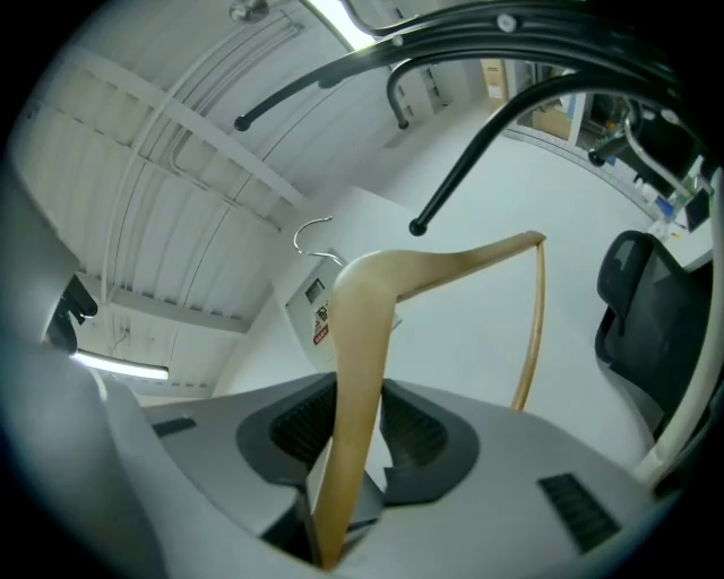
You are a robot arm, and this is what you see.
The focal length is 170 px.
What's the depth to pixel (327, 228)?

1.048 m

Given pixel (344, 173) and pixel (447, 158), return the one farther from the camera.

pixel (344, 173)

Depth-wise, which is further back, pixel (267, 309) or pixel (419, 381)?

pixel (267, 309)

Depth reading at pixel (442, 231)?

0.665 m

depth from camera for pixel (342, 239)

0.944 m

